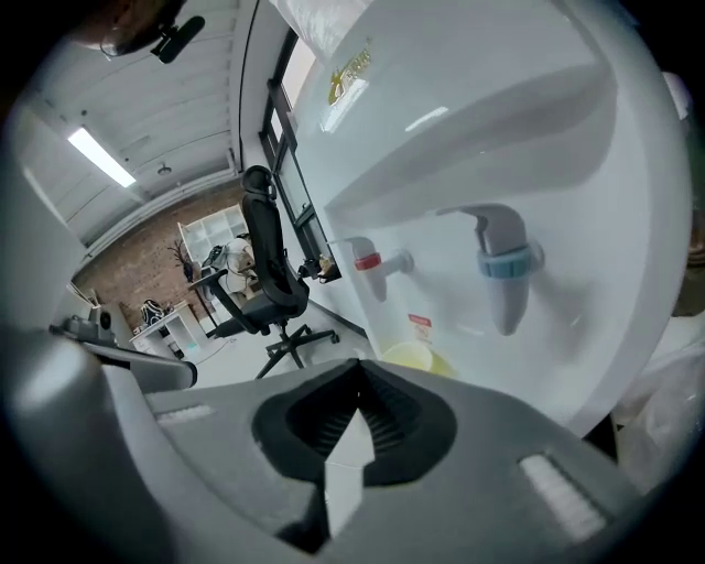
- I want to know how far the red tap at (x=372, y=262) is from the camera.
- 14.1 cm
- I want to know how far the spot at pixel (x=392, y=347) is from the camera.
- 23.7 cm
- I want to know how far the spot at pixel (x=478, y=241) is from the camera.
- 9.7 cm
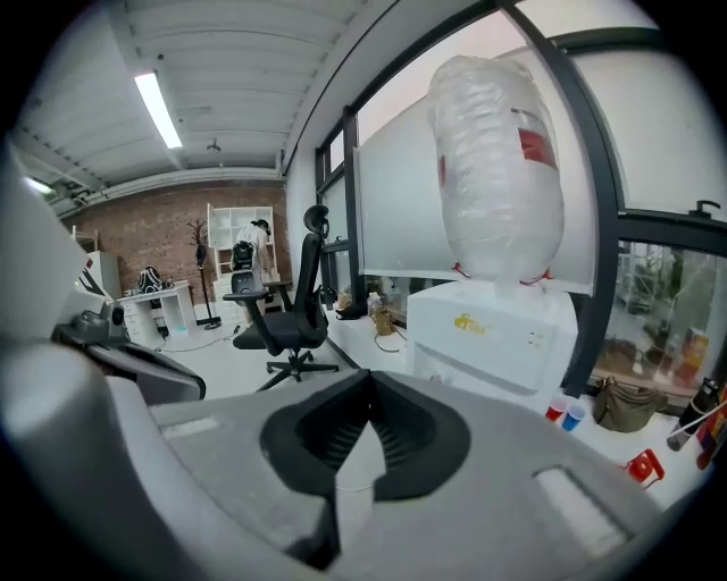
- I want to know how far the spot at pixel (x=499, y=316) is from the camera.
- 20.7 cm
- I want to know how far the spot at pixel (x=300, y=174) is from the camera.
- 210.1 cm
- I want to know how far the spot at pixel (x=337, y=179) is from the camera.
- 180.5 cm
